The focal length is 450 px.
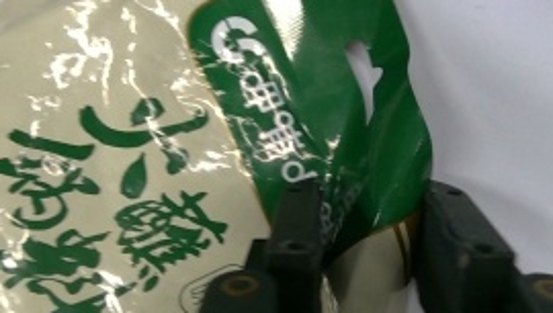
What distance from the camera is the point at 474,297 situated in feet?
0.211

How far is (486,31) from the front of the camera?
0.109 meters

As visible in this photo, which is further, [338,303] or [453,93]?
[453,93]

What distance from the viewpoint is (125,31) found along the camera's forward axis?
11.3 cm

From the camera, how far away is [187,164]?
0.355 ft

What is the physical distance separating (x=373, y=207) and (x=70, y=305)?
7.4 cm

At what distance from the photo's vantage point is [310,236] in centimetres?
7.0

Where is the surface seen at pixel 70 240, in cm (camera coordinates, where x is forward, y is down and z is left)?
(10.7, 1.9, 4.7)

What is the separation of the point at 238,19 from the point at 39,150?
55 millimetres

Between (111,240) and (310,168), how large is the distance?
53 millimetres

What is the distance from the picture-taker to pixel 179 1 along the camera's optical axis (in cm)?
11.2

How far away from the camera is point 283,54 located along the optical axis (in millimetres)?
91

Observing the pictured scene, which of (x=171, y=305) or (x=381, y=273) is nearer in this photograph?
(x=381, y=273)

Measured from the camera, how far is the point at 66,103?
11.1 cm

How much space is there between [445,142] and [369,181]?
0.120 feet

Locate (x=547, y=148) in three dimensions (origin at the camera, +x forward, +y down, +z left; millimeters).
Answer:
(104, -2, -67)

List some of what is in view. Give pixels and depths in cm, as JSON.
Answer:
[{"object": "pouch", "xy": [322, 142], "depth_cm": 8.4}]
